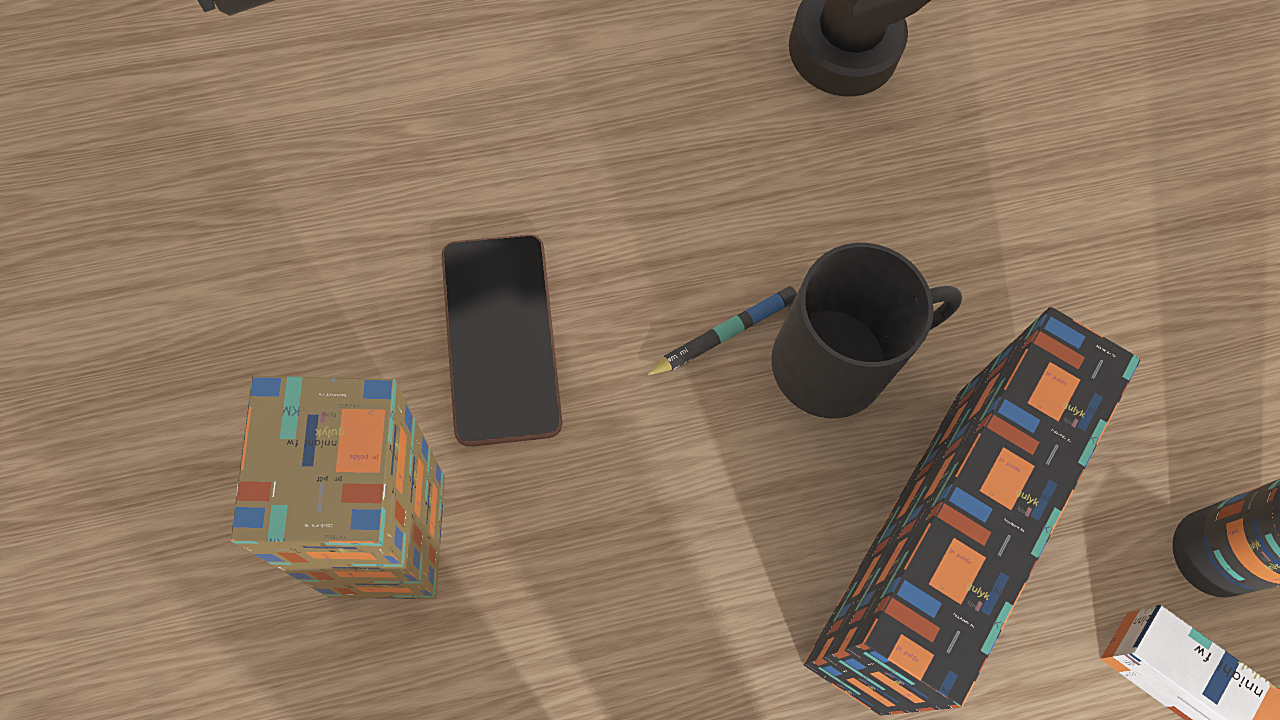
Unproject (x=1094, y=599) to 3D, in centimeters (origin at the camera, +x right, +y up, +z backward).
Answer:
(30.3, -16.0, -73.3)

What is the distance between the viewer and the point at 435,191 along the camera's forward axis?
81.0 cm

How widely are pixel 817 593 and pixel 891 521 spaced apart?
6.8cm

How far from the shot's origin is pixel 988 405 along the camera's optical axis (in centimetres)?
62.3

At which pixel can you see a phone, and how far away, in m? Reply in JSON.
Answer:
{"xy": [500, 341], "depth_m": 0.765}

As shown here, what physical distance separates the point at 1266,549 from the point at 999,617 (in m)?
0.20

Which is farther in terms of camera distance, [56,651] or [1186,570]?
[1186,570]

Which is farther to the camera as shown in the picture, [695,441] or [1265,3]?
[1265,3]

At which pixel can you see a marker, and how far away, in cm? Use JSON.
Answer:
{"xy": [725, 330], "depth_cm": 77.1}

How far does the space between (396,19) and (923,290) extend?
0.46 m

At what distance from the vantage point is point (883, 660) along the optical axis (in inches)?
22.16

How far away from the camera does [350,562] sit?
0.57m

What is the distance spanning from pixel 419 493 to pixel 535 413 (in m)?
0.14

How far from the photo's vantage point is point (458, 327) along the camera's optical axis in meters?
0.77

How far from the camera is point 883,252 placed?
690 mm

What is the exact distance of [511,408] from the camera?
74.9 centimetres

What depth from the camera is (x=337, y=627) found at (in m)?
0.70

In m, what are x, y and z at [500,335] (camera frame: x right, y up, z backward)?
(-0.097, 0.017, -0.766)

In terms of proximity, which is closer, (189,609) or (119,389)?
(189,609)
